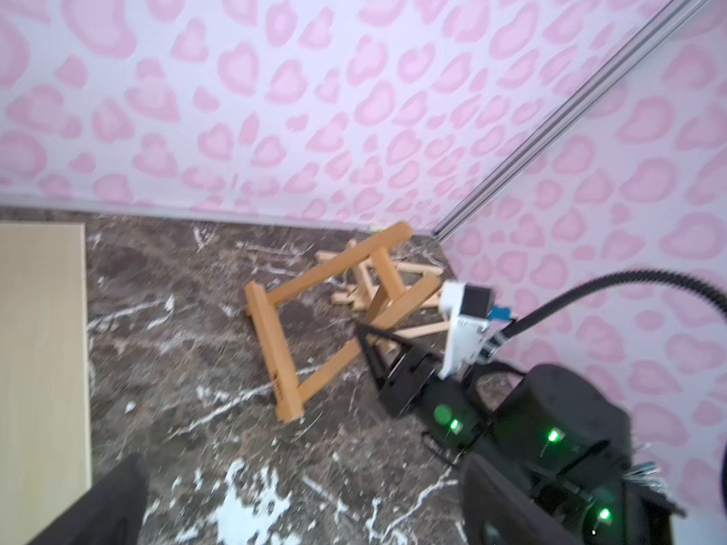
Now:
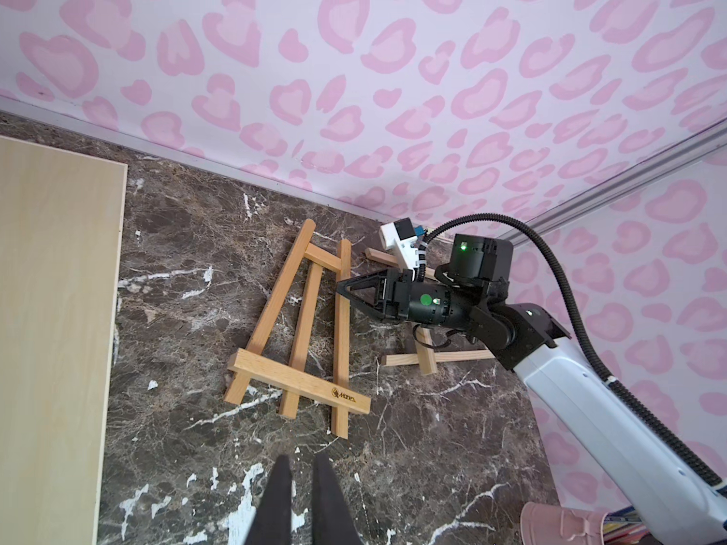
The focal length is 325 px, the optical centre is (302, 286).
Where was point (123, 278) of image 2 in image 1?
[91, 321]
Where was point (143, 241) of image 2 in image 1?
[106, 287]
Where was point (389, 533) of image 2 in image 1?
[375, 502]
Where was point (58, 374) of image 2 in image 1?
[42, 411]
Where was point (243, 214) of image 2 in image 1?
[195, 247]
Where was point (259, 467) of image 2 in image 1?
[239, 463]
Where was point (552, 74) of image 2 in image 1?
[428, 75]
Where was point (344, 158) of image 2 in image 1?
[278, 180]
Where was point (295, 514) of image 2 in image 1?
[280, 499]
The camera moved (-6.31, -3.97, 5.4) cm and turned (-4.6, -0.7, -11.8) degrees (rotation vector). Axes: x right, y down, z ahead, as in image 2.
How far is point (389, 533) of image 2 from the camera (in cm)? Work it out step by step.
Match in image 1: (375, 502)
Lens distortion: small, but non-square pixels can throw off triangulation
Estimated depth ≈ 43.0 cm
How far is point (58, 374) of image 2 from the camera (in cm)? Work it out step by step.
Match in image 1: (42, 411)
Lens distortion: small, but non-square pixels can throw off triangulation
Estimated depth ≈ 31.0 cm
